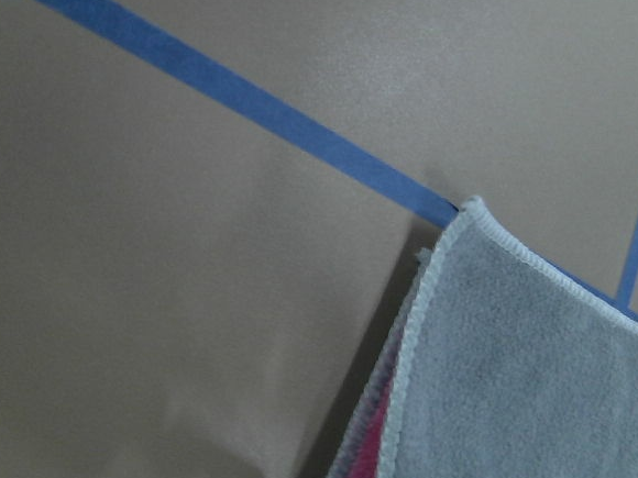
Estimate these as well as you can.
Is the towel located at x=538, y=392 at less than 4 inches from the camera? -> No.
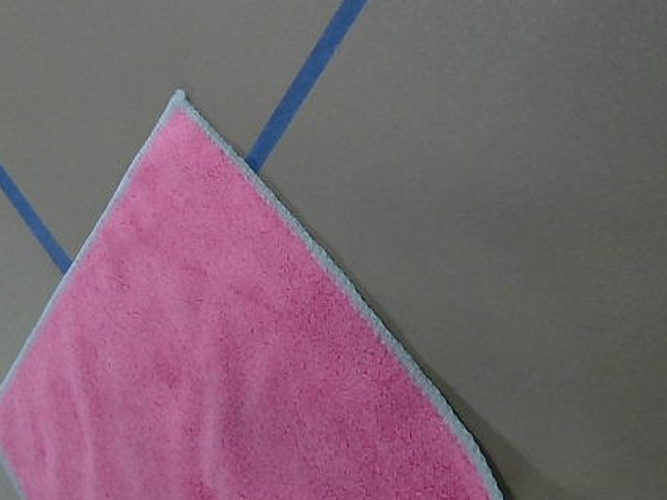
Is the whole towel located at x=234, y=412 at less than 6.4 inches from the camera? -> No.
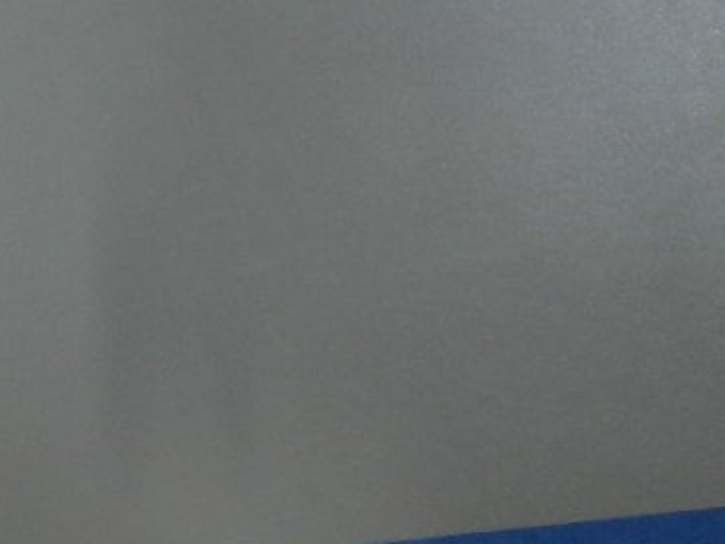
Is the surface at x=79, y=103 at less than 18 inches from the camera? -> Yes.
